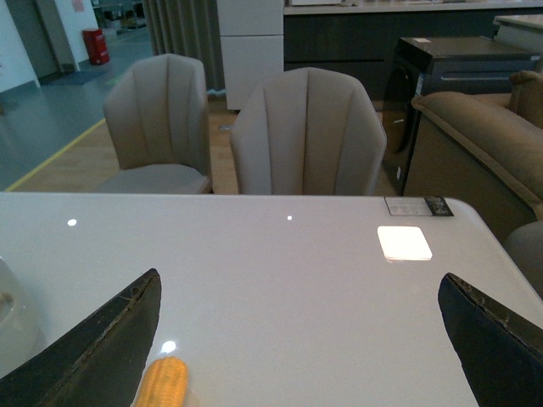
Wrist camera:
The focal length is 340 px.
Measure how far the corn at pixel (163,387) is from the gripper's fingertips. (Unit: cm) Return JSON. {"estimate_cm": 34.4}
